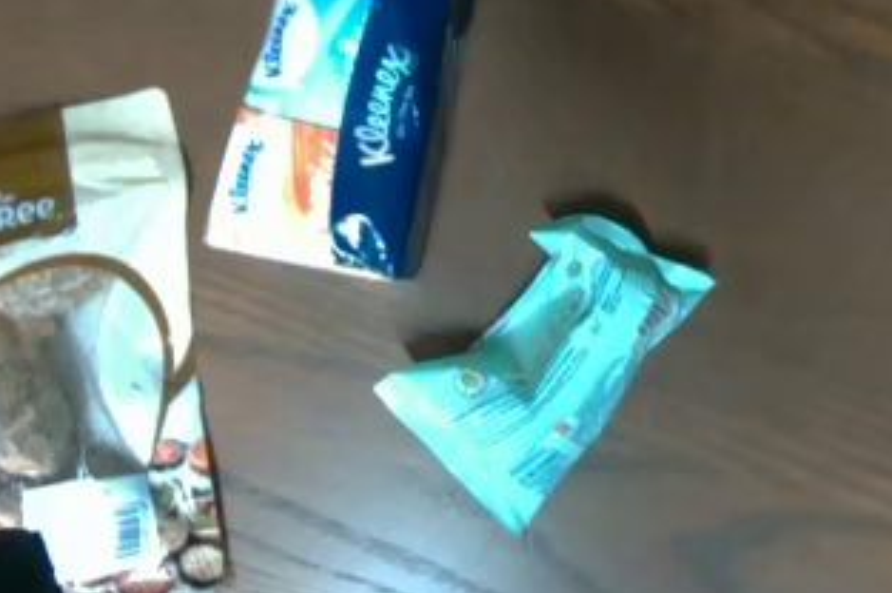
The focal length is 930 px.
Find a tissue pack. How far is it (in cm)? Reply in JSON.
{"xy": [374, 29], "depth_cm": 33.9}
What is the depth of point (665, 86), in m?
0.396
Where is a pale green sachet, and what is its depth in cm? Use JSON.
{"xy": [545, 363], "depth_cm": 35.3}
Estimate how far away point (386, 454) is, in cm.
39.2
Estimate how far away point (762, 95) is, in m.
0.394
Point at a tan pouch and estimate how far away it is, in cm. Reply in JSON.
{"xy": [32, 360], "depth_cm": 37.2}
